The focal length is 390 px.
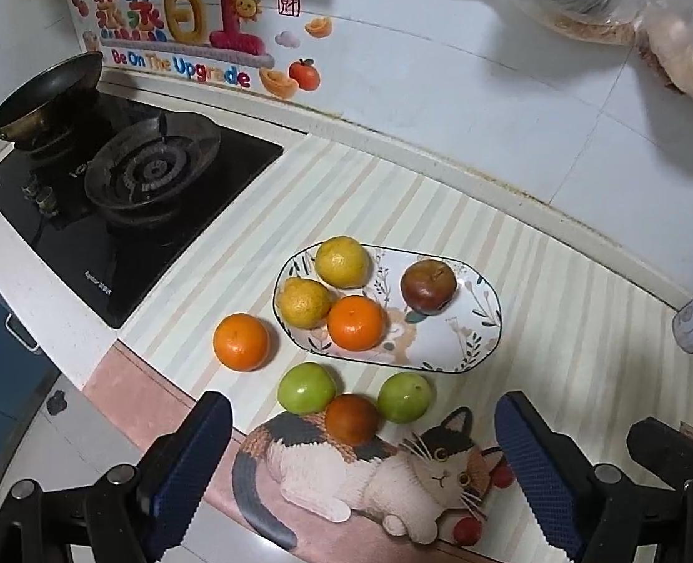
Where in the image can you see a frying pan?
[47,99]

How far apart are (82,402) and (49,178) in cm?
89.6

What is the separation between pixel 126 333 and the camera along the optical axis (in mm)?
444

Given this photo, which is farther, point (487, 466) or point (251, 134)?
point (251, 134)

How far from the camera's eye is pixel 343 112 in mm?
607

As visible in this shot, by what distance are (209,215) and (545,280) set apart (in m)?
0.512

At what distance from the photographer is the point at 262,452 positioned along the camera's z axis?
1.247ft

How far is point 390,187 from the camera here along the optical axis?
59.5cm

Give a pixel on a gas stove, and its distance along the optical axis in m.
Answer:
[134, 215], 0.536 m

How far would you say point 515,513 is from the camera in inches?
13.59

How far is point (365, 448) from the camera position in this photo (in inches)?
15.27

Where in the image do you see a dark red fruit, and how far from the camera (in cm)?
[351, 418], 36.0 cm

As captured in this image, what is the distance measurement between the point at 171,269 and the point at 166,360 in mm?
135

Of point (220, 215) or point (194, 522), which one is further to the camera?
point (194, 522)

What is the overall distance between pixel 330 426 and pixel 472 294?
0.817ft

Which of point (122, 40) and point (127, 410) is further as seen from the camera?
point (122, 40)

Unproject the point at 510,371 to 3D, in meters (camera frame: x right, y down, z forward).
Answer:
(0.204, 0.112, 0.440)

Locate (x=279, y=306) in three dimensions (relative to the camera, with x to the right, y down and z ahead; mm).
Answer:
(-75, 28, 426)

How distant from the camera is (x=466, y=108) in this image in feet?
1.607

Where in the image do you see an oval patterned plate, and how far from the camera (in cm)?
[459, 346], 44.7 cm

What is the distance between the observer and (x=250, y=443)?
0.385 m

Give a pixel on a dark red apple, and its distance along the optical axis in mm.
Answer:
(428, 287), 430 mm
